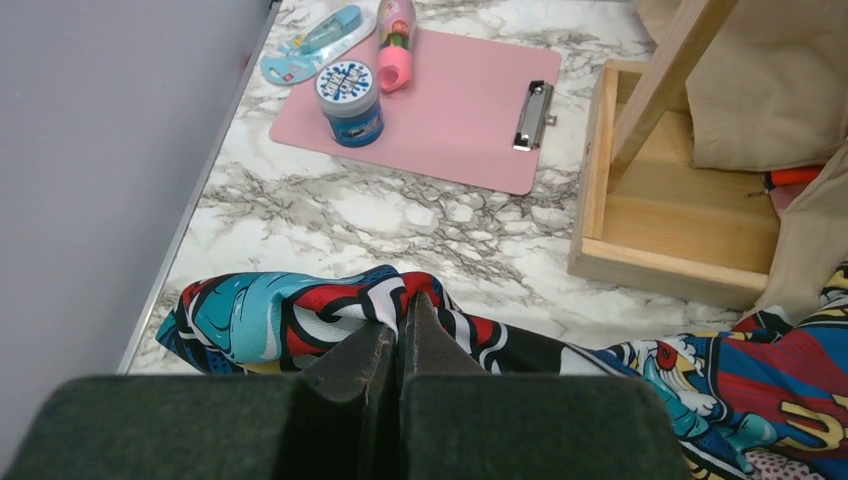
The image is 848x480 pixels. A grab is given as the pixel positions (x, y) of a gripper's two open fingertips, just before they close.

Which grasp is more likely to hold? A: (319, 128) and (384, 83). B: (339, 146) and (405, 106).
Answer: A

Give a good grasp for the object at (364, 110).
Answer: [[313, 114], [387, 92]]

